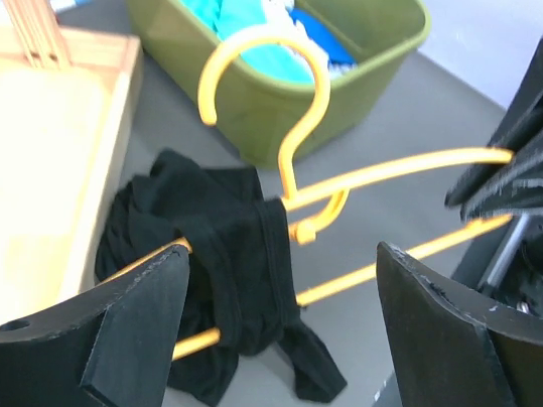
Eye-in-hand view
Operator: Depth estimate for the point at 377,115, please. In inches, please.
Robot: Its depth is about 23.9 inches.
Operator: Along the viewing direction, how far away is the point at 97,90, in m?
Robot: I'd estimate 0.529 meters.
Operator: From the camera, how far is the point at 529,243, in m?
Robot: Maybe 0.491 meters.
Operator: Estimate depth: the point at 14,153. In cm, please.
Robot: About 46.1 centimeters.
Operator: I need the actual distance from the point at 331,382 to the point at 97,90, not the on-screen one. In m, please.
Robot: ~0.464 meters
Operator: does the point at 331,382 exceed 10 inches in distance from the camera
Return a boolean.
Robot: true
